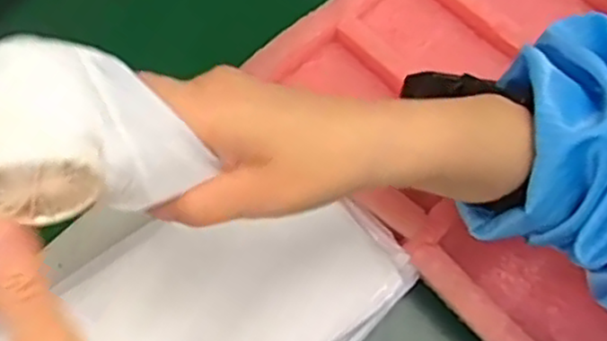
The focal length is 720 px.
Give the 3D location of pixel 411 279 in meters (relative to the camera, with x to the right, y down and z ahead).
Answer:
(0.065, 0.067, 0.455)

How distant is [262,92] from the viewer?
12.25 inches

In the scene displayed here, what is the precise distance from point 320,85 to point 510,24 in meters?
0.144

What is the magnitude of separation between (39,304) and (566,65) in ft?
1.062

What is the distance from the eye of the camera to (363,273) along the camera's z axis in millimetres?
447

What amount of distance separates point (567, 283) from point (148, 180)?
0.954 ft

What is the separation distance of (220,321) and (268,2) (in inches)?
13.42

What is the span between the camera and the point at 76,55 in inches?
11.13

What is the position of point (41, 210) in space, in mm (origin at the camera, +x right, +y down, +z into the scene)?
(-107, 16, 286)

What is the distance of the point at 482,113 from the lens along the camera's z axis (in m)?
0.393

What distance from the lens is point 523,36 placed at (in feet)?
1.723

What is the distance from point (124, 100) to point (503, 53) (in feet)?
1.092

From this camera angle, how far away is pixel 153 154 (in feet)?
0.980

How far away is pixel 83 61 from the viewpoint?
0.930ft

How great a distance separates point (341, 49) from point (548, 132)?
0.198 metres

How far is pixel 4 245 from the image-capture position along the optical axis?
0.234m

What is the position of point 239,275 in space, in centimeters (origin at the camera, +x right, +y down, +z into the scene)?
(-4.0, 6.3, 43.7)

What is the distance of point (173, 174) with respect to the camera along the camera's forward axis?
30.7cm
